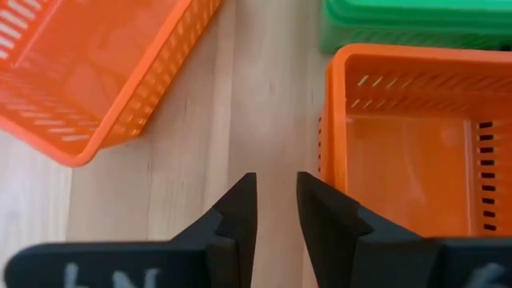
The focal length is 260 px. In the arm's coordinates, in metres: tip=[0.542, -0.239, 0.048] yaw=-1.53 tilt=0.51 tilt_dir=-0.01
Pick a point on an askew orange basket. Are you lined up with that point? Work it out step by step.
Askew orange basket: pixel (95, 65)
Spot straight below the gripper: (270, 187)
Gap right in the picture: about -0.109 m
Gap up in the picture: about 0.076 m
Picture right, in the arm's axes = (cos(yaw), sin(yaw)) = (cos(-1.53), sin(-1.53)) = (0.041, -0.999)
Picture up, in the arm's axes = (-sin(yaw), cos(yaw)) = (0.999, 0.041)
Move = gap right * picture right + gap up * picture up = -0.109 * (0.041, -0.999) + 0.076 * (0.999, 0.041) = (0.071, 0.112) m
New position = tip + move = (0.542, -0.239) + (0.071, 0.112) = (0.613, -0.127) m
Length of the move = sqrt(0.071^2 + 0.112^2) = 0.133 m
Lined up (within 0.02 m)? 0.133 >= 0.02, so no
